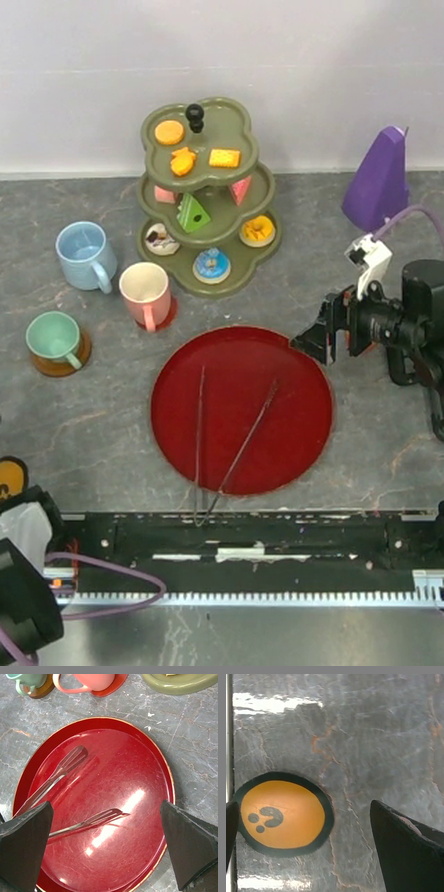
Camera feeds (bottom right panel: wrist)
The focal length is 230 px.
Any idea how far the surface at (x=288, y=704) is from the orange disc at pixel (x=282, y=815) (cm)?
Approximately 9.5 cm
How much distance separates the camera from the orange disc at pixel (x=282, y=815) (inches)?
Approximately 7.8 in
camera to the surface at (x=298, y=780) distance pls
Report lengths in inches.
Approximately 7.6 in
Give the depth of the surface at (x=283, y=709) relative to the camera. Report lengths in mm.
Approximately 175 mm
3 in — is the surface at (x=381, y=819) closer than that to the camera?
Nope
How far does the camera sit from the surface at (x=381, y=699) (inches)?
Approximately 7.3 in
